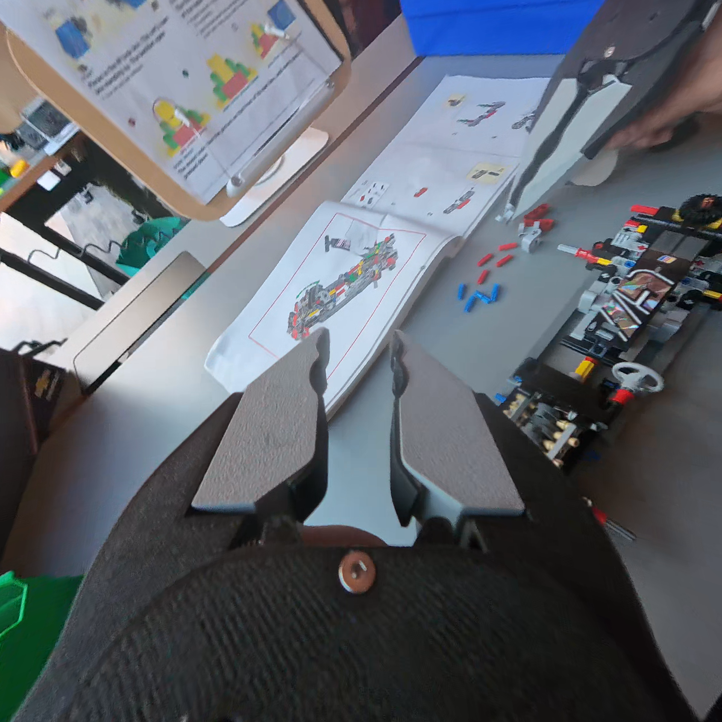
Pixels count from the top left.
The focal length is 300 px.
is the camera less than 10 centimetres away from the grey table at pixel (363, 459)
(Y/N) N
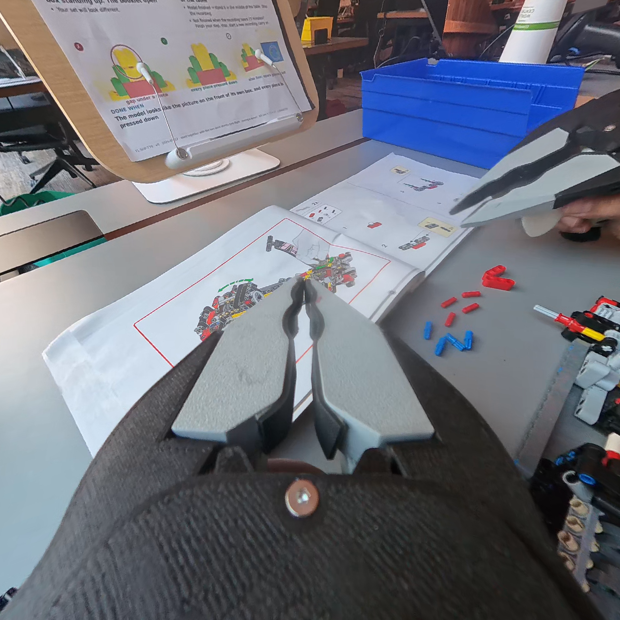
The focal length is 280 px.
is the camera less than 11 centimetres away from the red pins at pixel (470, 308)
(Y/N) N
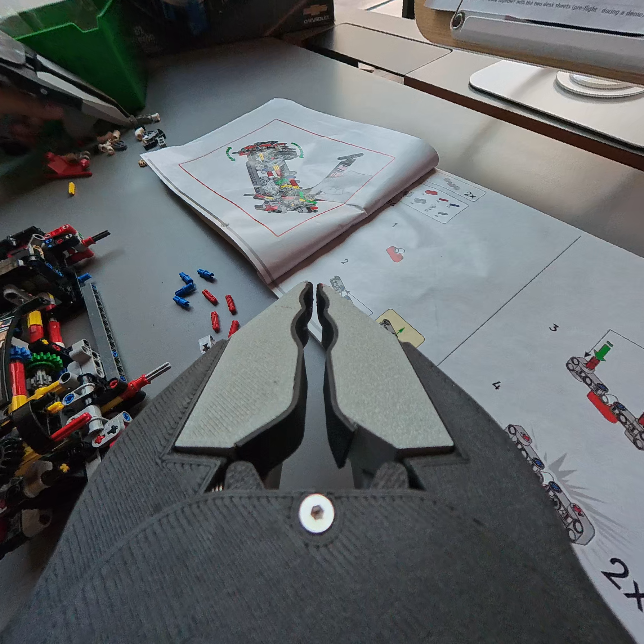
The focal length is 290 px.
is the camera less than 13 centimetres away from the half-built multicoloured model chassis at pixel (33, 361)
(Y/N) N
